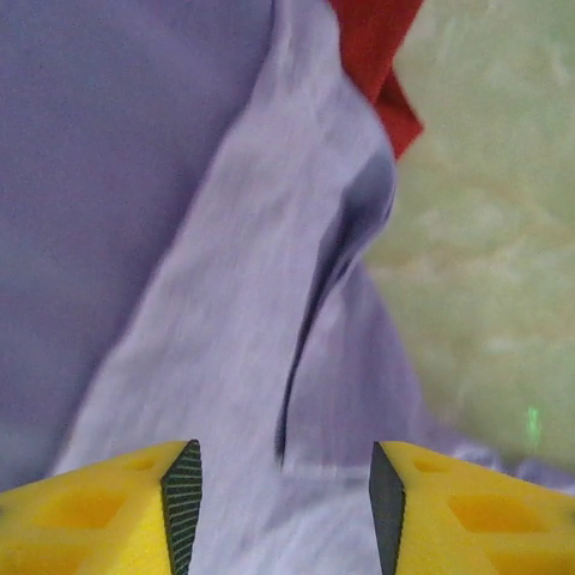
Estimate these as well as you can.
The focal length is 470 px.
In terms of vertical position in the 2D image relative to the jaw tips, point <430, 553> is further down.
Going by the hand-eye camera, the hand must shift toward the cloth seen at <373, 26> up.
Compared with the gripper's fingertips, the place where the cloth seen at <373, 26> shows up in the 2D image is higher.
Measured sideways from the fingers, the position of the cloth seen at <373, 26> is 2.6 cm right.
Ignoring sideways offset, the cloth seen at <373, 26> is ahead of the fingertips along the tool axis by 9.6 cm.
